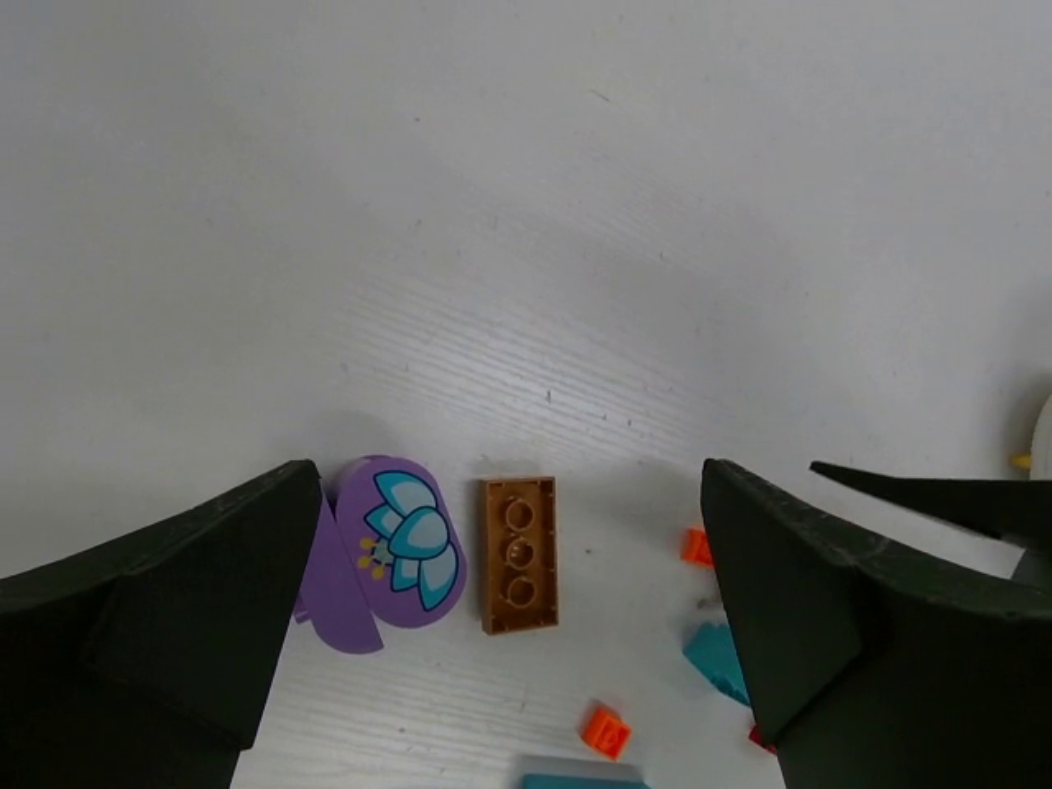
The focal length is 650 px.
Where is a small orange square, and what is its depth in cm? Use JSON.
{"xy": [609, 735], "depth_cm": 28.7}
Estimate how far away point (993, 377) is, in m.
0.420
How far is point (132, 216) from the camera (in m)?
0.227
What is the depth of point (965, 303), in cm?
41.2
